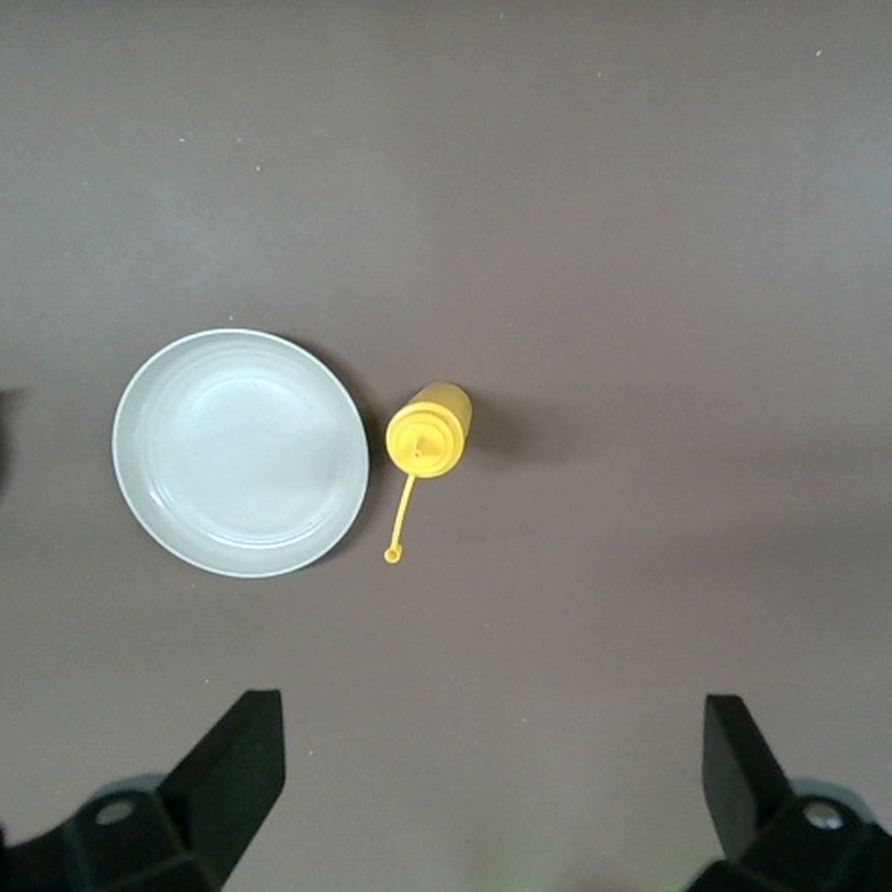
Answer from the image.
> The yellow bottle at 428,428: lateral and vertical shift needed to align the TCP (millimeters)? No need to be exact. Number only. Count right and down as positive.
[-58, -41]
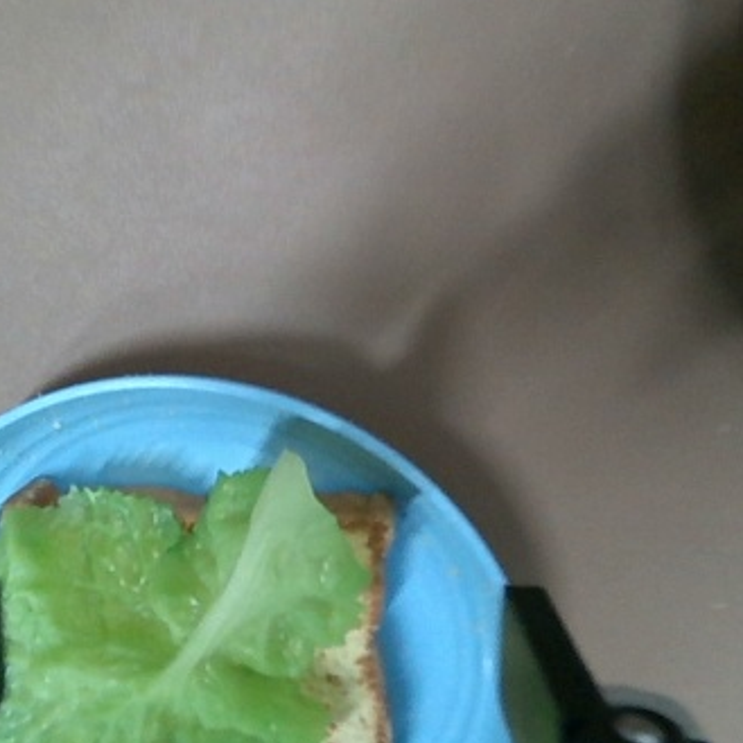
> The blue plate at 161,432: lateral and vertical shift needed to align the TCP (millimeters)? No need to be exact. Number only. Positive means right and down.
[-34, -9]
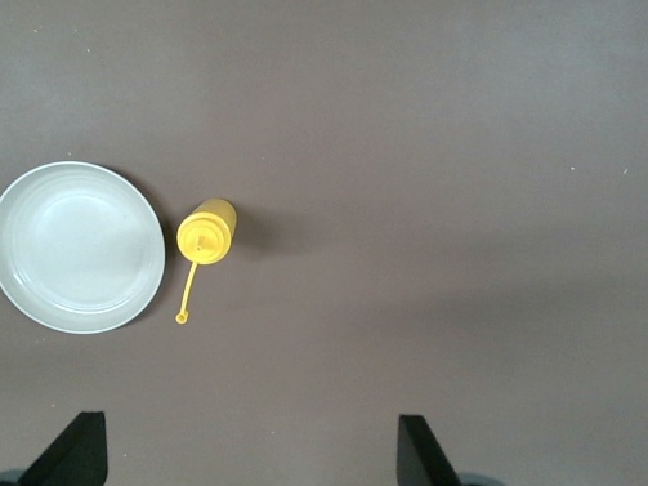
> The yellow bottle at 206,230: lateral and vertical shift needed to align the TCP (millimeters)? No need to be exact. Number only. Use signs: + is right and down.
[-58, -41]
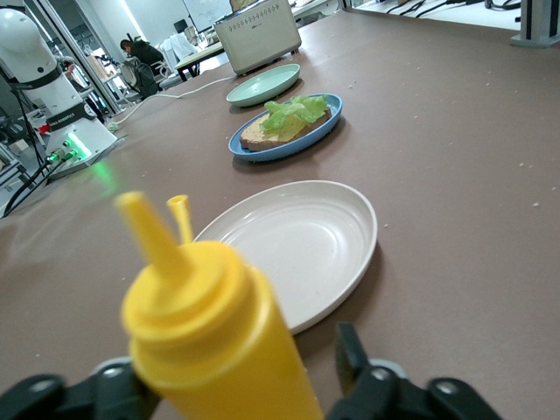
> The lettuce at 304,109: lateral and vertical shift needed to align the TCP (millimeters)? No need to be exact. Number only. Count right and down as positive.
[49, -175]
